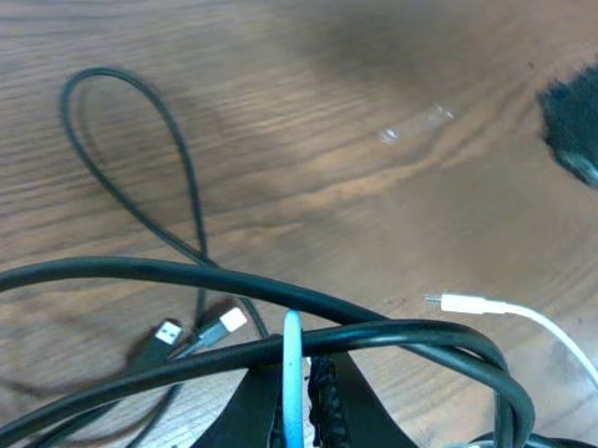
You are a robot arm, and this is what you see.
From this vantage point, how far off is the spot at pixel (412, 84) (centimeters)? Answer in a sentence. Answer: Seen from the camera, the spot at pixel (412, 84) lies at a depth of 37.1 centimeters.
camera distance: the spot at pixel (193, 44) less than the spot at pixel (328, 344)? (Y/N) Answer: N
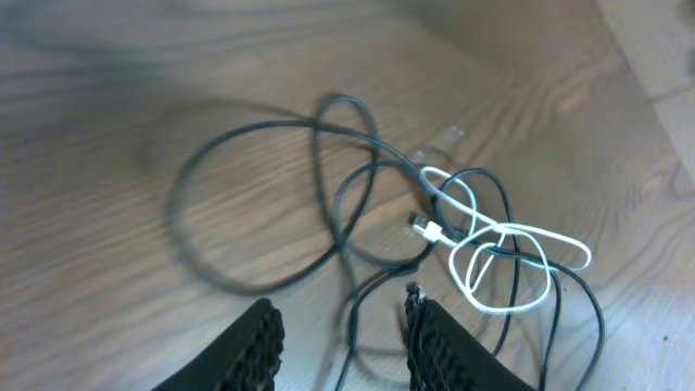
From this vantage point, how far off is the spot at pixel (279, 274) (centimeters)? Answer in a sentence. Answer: Seen from the camera, the spot at pixel (279, 274) lies at a depth of 27.4 centimeters.
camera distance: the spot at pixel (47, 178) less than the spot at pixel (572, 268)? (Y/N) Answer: Y
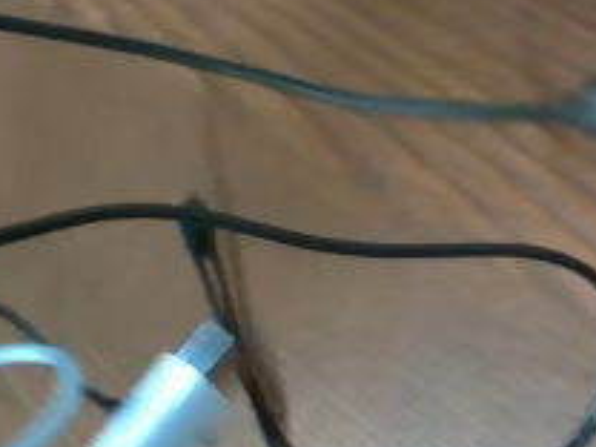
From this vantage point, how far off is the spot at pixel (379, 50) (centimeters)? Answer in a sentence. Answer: Seen from the camera, the spot at pixel (379, 50) lies at a depth of 40.1 centimeters.
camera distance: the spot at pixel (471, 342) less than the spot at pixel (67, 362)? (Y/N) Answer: Y
